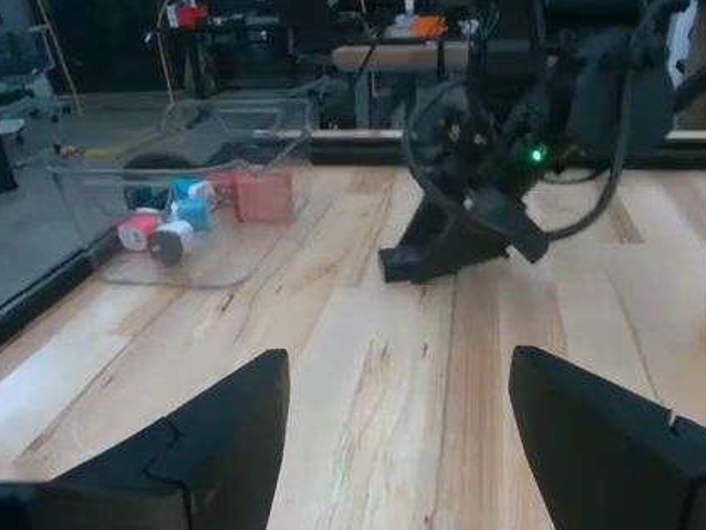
Q: So how far away from us is the spot at [589, 247] in this picture?
A: ~492 millimeters.
Q: Any idea how far the spot at [98, 450] is from the spot at [49, 17]?
A: ~5222 millimeters.
Q: what's the real distance the spot at [416, 259] to the spot at [517, 79]
A: ~154 millimeters.
Q: How far away does the spot at [455, 153] sit from the point where this was shot?
A: ~400 millimeters.
Q: Next: depth of the spot at [517, 79] minus depth of the spot at [98, 450].
A: ~93 millimeters.
Q: Which is the closer of the two, the spot at [416, 259] or the spot at [413, 448]?
A: The spot at [413, 448].
Q: Can you tell how far the spot at [49, 17] is from the camera?
A: ~4462 millimeters.
Q: distance the spot at [455, 153] and the spot at [589, 247]
A: ~181 millimeters.
